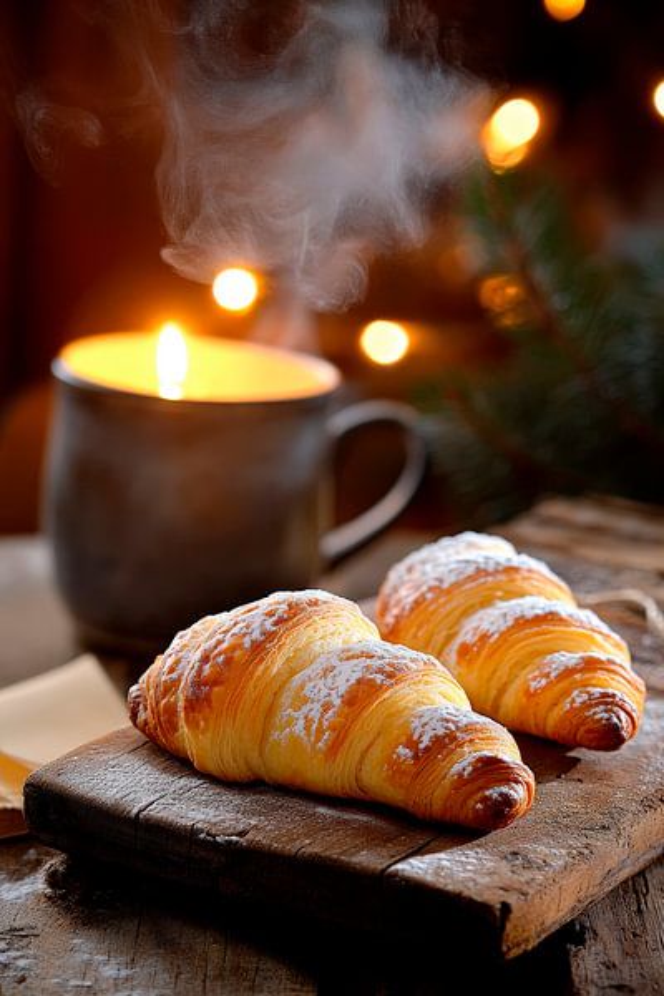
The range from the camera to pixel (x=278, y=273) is 96.3cm.
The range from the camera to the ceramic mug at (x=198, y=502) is 70.6cm.
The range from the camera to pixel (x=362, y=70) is 98.1cm.
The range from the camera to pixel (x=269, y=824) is 53.1cm.
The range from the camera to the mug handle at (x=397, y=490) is 78.9cm.
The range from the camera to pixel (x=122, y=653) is 72.1cm.
